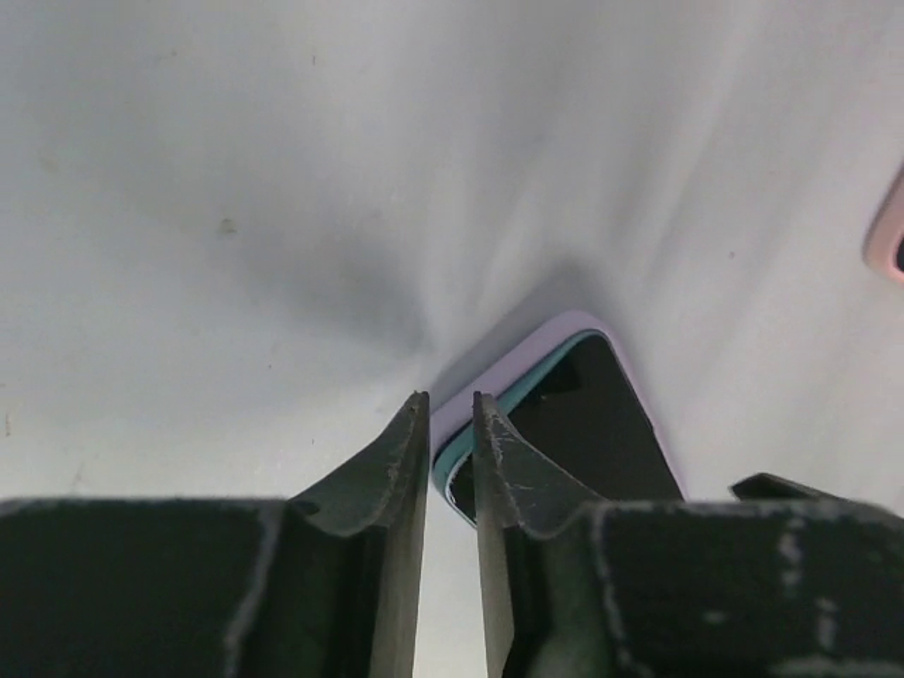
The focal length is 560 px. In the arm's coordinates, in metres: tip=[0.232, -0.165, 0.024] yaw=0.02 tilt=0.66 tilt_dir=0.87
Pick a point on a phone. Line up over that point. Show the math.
Phone: pixel (560, 384)
Where the gripper would land: (416, 371)
Offset right in the picture ≈ 0.041 m
Offset up in the picture ≈ -0.008 m
Picture right, in the arm's axes = (cos(yaw), sin(yaw)) = (cos(0.02), sin(0.02)) = (1.000, 0.020)
Picture up, in the arm's axes = (-sin(yaw), cos(yaw)) = (-0.020, 1.000)
Move = offset right × picture right + offset up × picture up = 0.041 × (1.000, 0.020) + (-0.008) × (-0.020, 1.000) = (0.041, -0.007) m
Goal = tip + move = (0.232, -0.165) + (0.041, -0.007) = (0.273, -0.172) m
Distance to move = √(0.041² + (-0.007)²) = 0.042 m
Lined up to begin with (within 0.02 m)? 0.042 ≥ 0.02, so no
